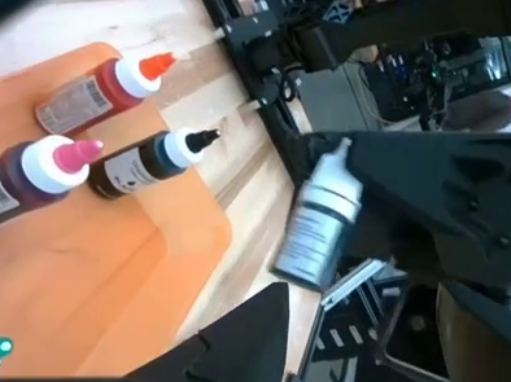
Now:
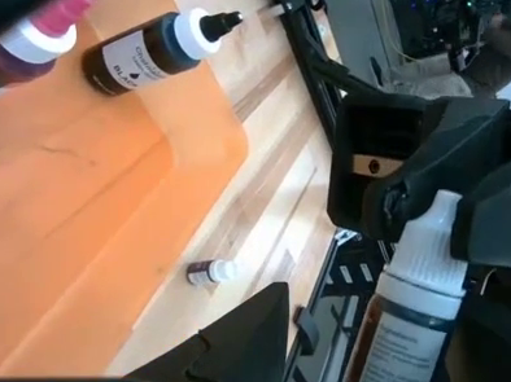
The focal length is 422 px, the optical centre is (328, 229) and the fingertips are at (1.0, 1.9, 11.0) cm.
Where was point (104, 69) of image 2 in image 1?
[106, 179]
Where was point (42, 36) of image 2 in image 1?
[62, 174]
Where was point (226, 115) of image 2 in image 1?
[211, 206]
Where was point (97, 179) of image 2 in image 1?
[101, 271]
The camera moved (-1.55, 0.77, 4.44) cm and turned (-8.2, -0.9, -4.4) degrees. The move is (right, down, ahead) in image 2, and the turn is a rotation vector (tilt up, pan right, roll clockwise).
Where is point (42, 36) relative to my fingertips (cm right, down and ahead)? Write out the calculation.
Same point in image 1: (62, 174)
Lens distortion: small
Without the rotation = (62, 174) rotated by (8.2, 0.9, 4.4) degrees = (70, 91)
Shift in y = 91 - 36 = 55 px
Pixels from centre = 91 - 229 = -138 px
Depth = (focal length * move down - pixels from centre * move ahead) / shift = (422 * 0.77 - (-138) * 4.44) / 55 = (324.94 - (-612.72)) / 55 = 937.66 / 55 = 17.0 cm
Right of the camera ≈ -11.7 cm
Down from the camera ≈ -8.0 cm
Offset = (right, down, depth) - fingertips = (-11.7, -8.0, 17.0) - (1.0, 1.9, 11.0) = (-12.7, -9.9, 6.0) cm
Would closing now pinch that exact spot? no
